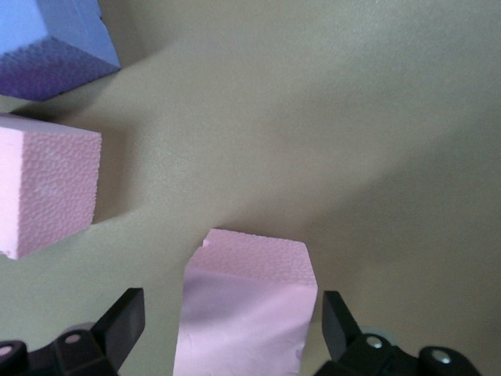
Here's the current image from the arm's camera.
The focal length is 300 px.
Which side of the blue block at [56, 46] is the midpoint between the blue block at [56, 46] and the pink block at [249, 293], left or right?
Right
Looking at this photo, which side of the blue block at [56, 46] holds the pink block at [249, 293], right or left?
Right
